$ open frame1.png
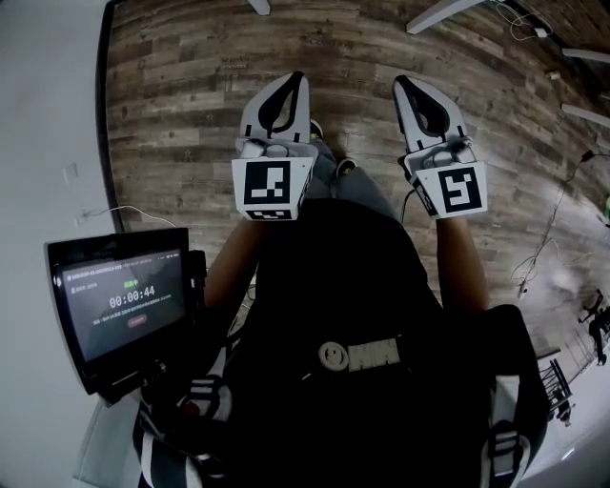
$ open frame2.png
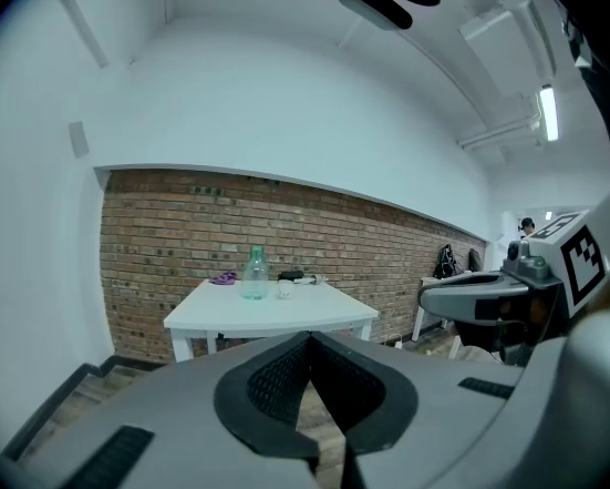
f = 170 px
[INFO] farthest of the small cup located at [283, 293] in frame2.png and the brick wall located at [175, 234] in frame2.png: The brick wall
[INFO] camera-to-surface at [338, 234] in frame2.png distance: 127 centimeters
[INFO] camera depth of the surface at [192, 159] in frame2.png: 80 centimeters
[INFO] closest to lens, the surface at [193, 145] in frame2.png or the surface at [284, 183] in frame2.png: The surface at [193, 145] in frame2.png
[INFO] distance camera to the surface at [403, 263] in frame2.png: 152 centimeters
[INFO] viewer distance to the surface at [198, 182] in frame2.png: 94 centimeters
